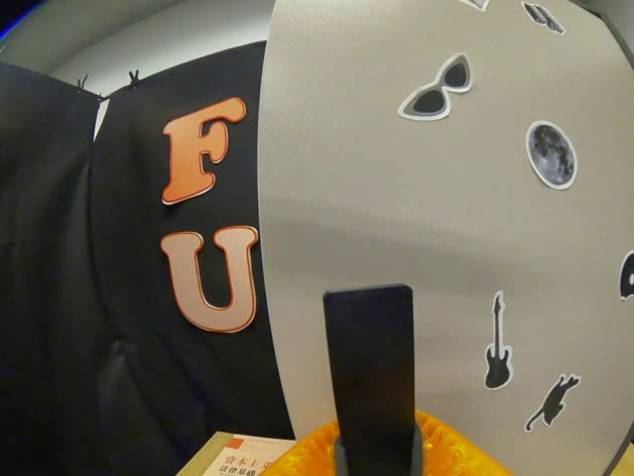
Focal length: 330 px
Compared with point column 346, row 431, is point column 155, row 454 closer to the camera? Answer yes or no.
no

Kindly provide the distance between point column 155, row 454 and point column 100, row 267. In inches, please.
Estimated: 28.1 inches.

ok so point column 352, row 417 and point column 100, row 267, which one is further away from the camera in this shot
My answer is point column 100, row 267.

